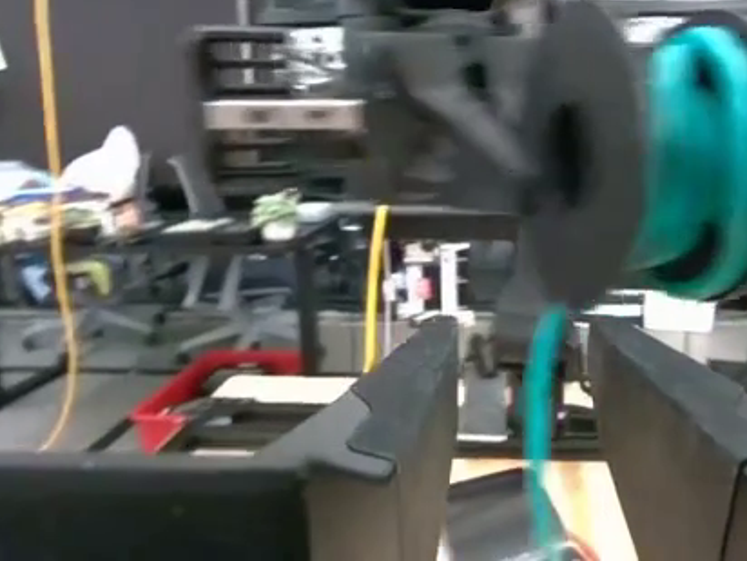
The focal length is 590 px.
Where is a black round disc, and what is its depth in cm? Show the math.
Position in the image: (584, 137)
Endpoints: (582, 2), (582, 305)
Span in the image = 305 − 2 = 303 px
Actual span ≈ 6.4 cm
Distance from the camera = focal length × actual span ÷ span in the image = 590 × 6.4 ÷ 303 = 12.5 cm
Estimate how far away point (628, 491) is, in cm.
8.3
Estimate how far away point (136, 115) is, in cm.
319.7
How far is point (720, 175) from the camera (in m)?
0.114
